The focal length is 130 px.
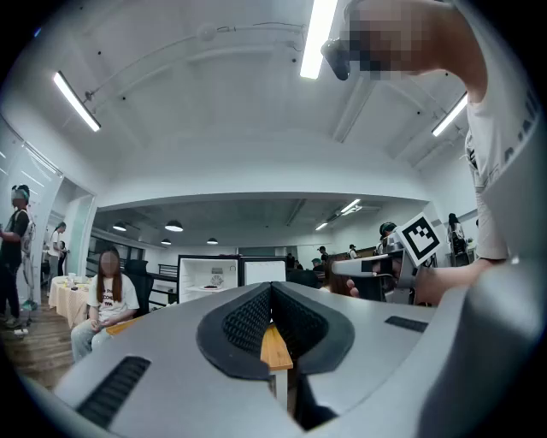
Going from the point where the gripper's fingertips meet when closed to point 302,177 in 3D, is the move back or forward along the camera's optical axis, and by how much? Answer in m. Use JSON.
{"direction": "forward", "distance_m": 1.881}

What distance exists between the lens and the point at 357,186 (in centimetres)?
207.0

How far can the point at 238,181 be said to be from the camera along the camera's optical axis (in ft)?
6.097

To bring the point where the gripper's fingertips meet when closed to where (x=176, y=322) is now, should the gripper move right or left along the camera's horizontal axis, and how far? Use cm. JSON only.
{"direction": "left", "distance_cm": 5.5}

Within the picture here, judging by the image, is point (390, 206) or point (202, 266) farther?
point (390, 206)

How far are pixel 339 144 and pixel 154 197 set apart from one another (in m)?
3.660

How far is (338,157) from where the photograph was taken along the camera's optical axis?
2220 millimetres

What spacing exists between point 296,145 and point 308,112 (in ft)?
2.153

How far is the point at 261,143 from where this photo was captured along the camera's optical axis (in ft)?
7.056

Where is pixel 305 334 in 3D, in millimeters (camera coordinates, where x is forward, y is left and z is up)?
(62, -21, -71)

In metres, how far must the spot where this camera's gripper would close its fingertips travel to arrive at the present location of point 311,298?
0.041

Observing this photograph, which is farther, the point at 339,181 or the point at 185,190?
the point at 339,181

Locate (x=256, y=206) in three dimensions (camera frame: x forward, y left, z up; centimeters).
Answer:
(399.9, 46.6, 38.5)

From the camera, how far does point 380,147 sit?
223.3 cm

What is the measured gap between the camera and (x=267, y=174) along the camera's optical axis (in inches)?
76.47

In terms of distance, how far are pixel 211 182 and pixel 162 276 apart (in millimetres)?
1534

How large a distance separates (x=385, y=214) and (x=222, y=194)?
17.682ft

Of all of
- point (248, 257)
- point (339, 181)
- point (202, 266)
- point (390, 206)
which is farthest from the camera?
point (390, 206)

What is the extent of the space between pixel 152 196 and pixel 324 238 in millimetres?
5741

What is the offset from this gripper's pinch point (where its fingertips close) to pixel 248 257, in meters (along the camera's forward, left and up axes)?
(0.622, 0.145, -0.177)

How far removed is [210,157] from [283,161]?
1.258 metres

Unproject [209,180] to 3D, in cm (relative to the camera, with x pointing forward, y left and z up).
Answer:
(183.5, 95.4, 58.6)

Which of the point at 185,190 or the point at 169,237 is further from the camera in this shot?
the point at 169,237

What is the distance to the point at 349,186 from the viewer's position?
2047 millimetres

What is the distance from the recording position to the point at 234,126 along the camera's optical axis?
7.290 feet

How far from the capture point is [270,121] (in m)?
2.086

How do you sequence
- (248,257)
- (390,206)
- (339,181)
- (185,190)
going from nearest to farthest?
(248,257) → (185,190) → (339,181) → (390,206)
